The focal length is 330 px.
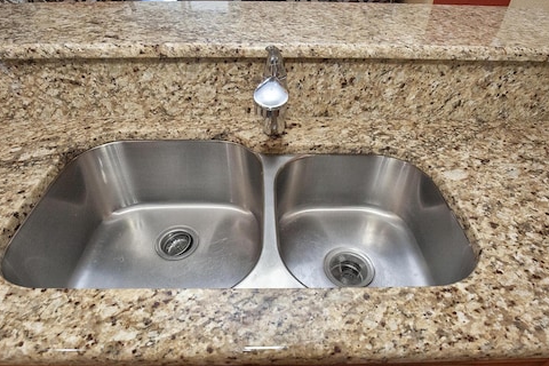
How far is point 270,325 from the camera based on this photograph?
1.31ft

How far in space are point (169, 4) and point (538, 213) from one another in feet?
3.42

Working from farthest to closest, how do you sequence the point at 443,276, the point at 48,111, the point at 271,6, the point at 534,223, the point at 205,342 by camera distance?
the point at 271,6, the point at 48,111, the point at 443,276, the point at 534,223, the point at 205,342

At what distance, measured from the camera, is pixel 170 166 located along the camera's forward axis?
0.79 metres

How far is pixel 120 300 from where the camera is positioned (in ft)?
1.38

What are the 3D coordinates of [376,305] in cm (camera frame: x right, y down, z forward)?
(13, 16, 42)

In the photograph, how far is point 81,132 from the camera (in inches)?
28.6

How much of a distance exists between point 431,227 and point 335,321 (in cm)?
38

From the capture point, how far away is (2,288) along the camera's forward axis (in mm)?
425

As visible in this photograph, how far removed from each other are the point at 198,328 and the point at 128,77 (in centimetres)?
59

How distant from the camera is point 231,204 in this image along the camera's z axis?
0.84 m

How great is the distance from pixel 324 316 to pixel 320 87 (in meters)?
0.53

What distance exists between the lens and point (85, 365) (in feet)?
1.27

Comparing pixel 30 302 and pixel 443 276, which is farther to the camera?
pixel 443 276

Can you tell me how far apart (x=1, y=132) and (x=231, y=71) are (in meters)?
0.53

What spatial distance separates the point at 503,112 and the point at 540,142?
11cm

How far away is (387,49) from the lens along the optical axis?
700 millimetres

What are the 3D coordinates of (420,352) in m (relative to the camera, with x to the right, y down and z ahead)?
(0.17, 0.20, 0.38)

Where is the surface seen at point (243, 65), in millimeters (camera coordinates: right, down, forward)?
(-70, -259, 728)

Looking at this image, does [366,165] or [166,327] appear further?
[366,165]

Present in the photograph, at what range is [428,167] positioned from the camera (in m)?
0.67

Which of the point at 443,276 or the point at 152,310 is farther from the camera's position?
the point at 443,276

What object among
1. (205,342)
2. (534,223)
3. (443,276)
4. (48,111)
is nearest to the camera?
(205,342)
